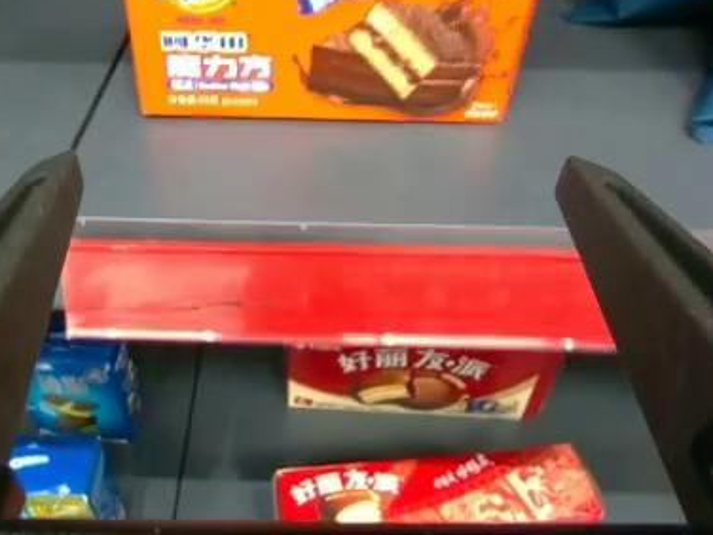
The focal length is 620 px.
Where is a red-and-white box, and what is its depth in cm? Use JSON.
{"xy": [492, 384], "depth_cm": 64.8}
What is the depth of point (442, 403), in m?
0.670
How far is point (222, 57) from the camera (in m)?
0.307
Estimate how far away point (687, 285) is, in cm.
8.9
